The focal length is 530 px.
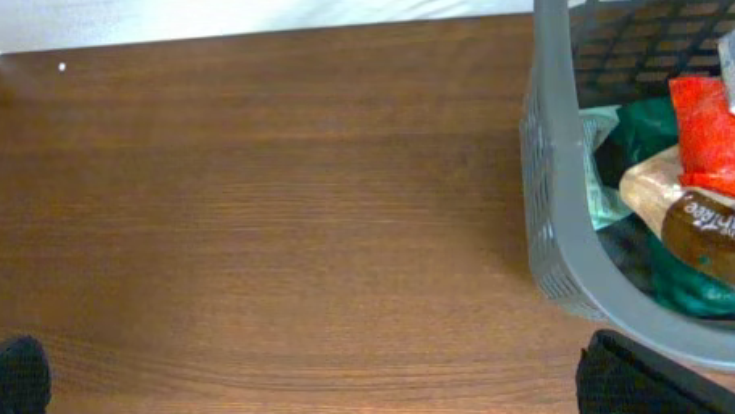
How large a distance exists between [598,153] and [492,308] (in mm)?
186

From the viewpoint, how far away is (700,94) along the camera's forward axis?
1.293ft

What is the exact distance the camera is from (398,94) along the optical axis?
0.60 meters

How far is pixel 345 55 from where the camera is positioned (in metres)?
0.63

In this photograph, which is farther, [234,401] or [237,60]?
[237,60]

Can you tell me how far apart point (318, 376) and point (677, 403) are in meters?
0.48

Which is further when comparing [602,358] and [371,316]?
[371,316]

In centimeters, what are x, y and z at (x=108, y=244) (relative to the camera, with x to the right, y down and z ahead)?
(-29.7, 4.3, 58.1)

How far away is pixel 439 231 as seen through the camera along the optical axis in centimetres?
55.5

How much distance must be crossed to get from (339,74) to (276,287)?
0.26 metres

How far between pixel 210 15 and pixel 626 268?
1.737ft

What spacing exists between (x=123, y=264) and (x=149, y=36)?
0.30 metres

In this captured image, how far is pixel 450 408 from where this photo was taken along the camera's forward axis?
0.51 metres

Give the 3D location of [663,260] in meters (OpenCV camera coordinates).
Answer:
(0.253, 0.045, 0.470)

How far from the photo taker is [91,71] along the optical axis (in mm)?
654

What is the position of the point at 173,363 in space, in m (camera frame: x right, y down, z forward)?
(-0.202, 0.162, 0.536)

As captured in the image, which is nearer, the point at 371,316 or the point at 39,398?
the point at 39,398

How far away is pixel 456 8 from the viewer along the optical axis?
0.61 meters

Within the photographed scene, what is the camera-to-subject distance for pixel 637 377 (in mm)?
83

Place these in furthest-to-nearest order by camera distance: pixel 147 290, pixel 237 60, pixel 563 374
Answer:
1. pixel 237 60
2. pixel 147 290
3. pixel 563 374

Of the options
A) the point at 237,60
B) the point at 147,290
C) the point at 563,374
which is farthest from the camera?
the point at 237,60

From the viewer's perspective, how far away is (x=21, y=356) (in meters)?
0.08

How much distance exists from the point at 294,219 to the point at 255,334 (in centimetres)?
12.6
